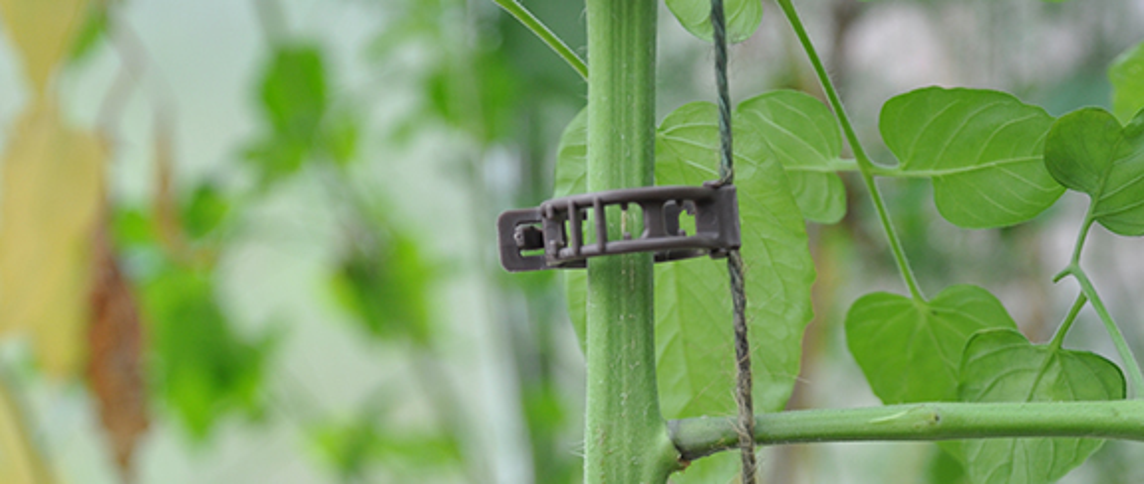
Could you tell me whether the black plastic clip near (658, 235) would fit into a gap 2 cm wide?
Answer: Yes
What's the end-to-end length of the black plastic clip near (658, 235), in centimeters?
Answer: ~3.6 cm
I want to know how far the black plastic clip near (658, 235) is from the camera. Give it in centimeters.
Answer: ~14.8 cm
